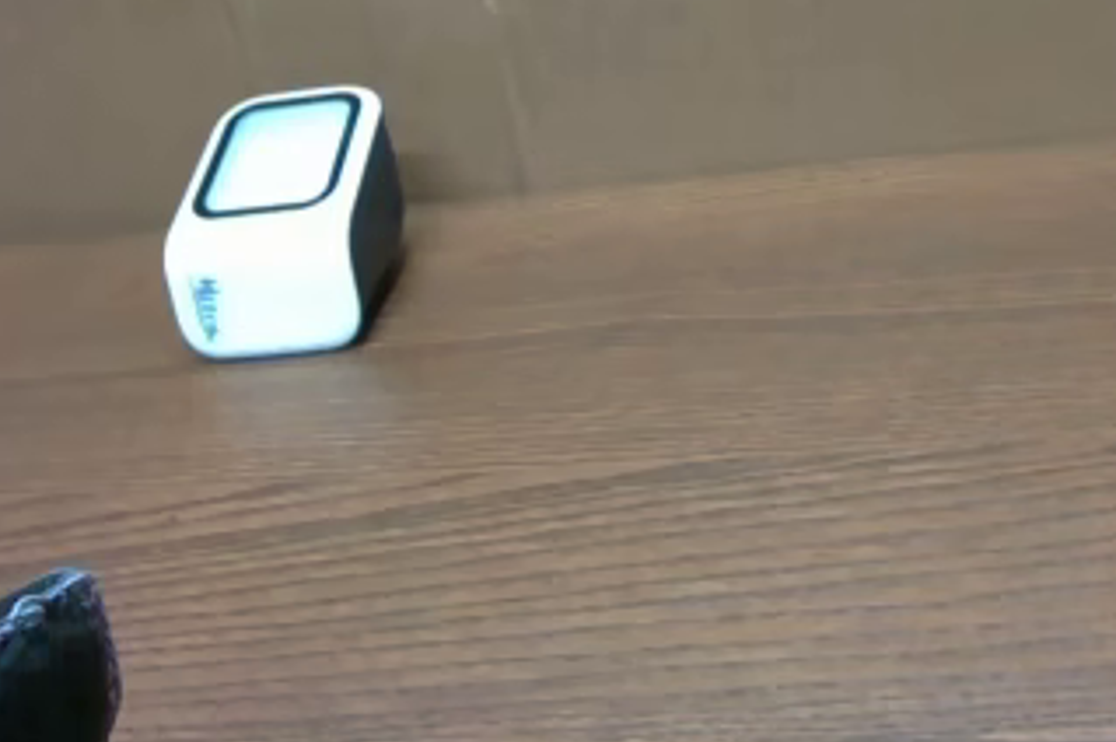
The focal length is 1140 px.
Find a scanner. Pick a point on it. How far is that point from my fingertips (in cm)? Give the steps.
Where the fingertips would meet: at (651, 635), depth ~ 9.5 cm
Scanner: at (288, 222), depth ~ 51.4 cm
Forward = object depth - fingertip depth = 51.4 - 9.5 = 41.9 cm
Right of the fingertips ~ -16.5 cm
Down from the fingertips ~ -3.3 cm
Distance = sqrt(forward**2 + right**2 + down**2) = sqrt(41.9**2 + (-16.5)**2 + (-3.3)**2) = 45.2 cm
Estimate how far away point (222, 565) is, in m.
0.40
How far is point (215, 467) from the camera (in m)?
0.46
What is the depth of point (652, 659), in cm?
33.3
